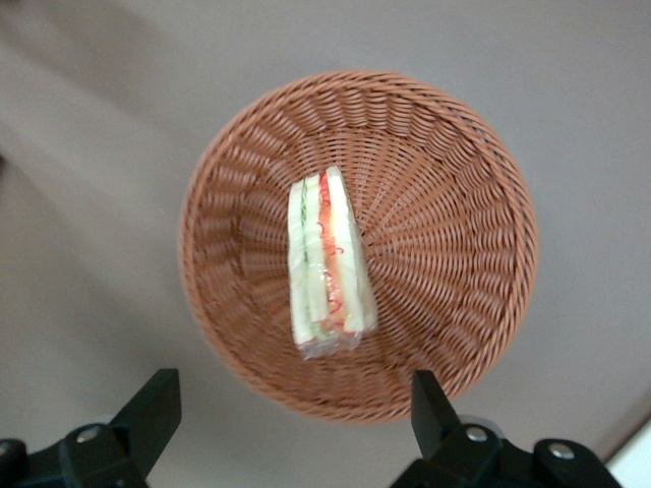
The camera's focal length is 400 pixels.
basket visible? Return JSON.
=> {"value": true}
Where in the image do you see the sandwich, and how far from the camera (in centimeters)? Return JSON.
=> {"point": [328, 264], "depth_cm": 28}
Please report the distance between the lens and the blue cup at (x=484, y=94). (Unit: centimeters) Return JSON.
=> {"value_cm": null}
